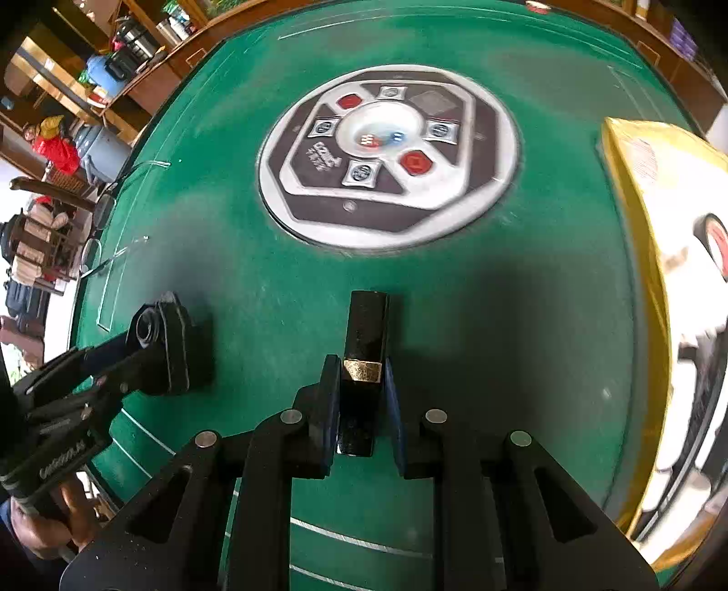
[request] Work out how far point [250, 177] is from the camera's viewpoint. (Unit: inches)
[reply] 7.3 inches
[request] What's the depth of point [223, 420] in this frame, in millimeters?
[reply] 145 millimeters
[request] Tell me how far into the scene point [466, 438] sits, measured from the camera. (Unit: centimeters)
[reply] 6.7 centimeters
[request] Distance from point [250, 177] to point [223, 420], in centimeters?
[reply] 17.0 centimeters
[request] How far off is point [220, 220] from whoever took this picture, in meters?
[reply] 0.183 meters
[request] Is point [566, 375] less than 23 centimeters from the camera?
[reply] yes
